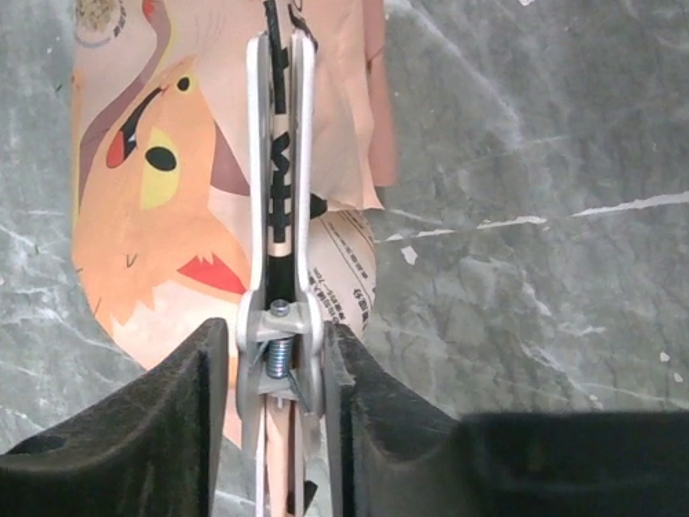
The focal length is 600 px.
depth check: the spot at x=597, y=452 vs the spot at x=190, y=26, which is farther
the spot at x=190, y=26
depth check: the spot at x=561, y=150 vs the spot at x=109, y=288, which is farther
the spot at x=561, y=150
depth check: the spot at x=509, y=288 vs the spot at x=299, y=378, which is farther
the spot at x=509, y=288
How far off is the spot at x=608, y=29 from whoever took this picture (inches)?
11.0 inches
